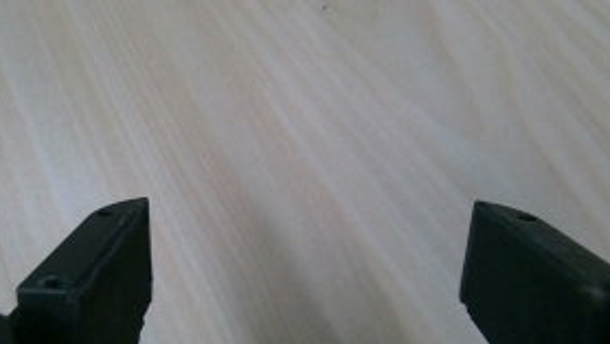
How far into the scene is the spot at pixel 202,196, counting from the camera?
It's 15.3 centimeters away.
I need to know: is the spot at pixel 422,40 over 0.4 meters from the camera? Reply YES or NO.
NO.
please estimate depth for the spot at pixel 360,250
The camera is 14.7 centimeters from the spot at pixel 360,250.
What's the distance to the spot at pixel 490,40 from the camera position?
Estimated at 17.3 centimeters.
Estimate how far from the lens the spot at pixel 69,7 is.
The spot at pixel 69,7 sits about 18.3 centimeters away.
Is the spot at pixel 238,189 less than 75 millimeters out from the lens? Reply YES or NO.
NO.
